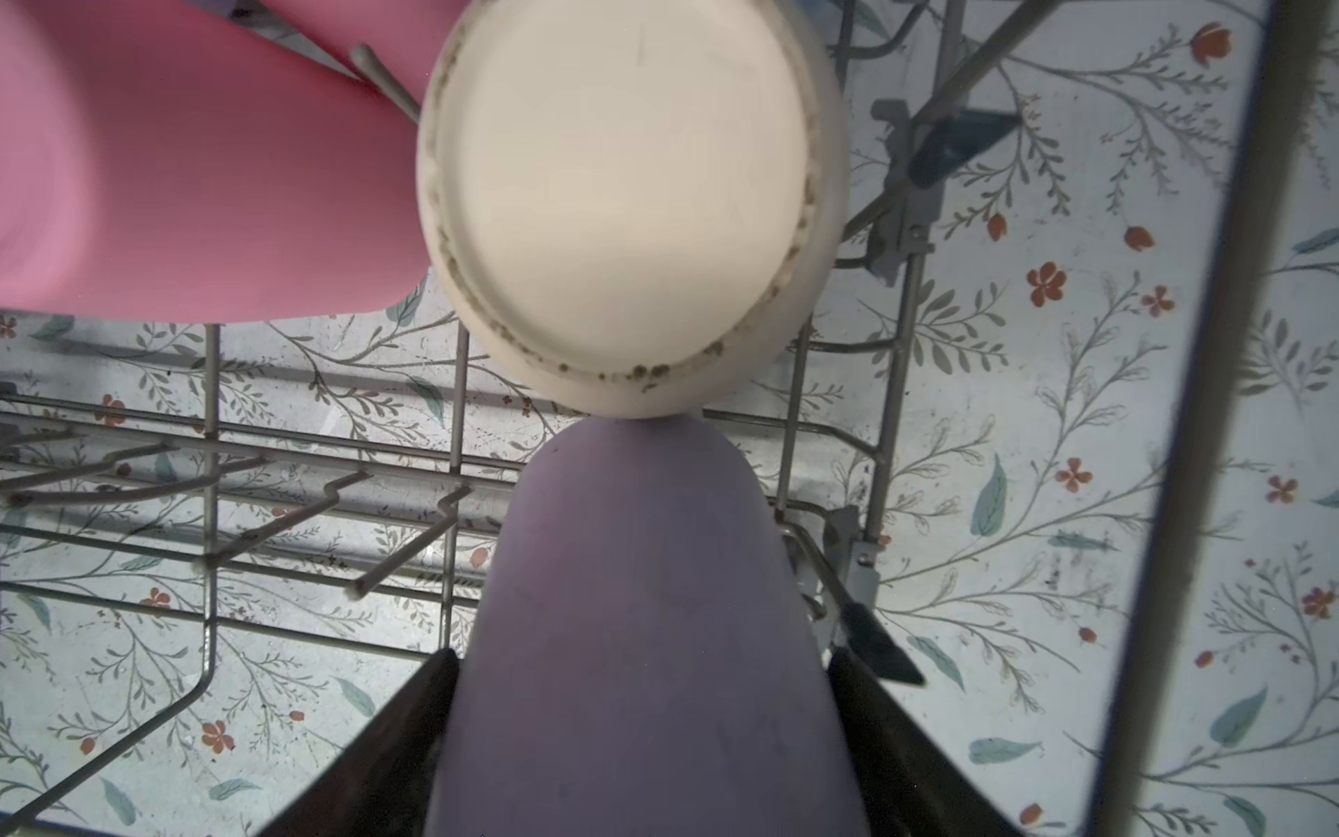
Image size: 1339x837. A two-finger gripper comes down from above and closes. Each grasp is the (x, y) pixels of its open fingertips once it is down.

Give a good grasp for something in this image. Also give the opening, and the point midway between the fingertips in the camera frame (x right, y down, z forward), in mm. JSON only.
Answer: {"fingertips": [[395, 495], [437, 602]], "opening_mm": 52, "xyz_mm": [-108, 63, 223]}

